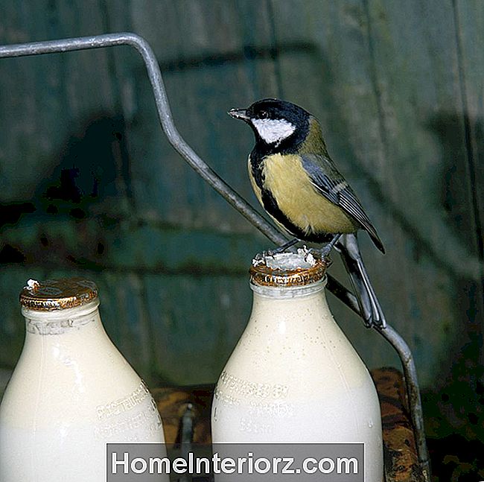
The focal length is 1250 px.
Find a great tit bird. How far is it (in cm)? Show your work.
Position in the image: (307, 191)
Opposite edges: (255, 103), (383, 325)
Size in the image = √((383 − 255)² + (325 − 103)²) = 256 px
Physical size ≈ 12.8 cm
Depth = focal length × physical size ÷ size in the image = 1250 × 12.8 ÷ 256 = 62.5 cm
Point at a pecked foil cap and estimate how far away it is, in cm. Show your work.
Position in the image: (57, 293)
Opposite edges: (20, 297), (97, 290)
Size in the image = √((97 − 20)² + (297 − 290)²) = 77 px
Physical size ≈ 3.5 cm
Depth = focal length × physical size ÷ size in the image = 1250 × 3.5 ÷ 77 = 56.8 cm
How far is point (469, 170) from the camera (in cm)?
84.8
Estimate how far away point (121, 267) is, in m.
0.877
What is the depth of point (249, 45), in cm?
82.6
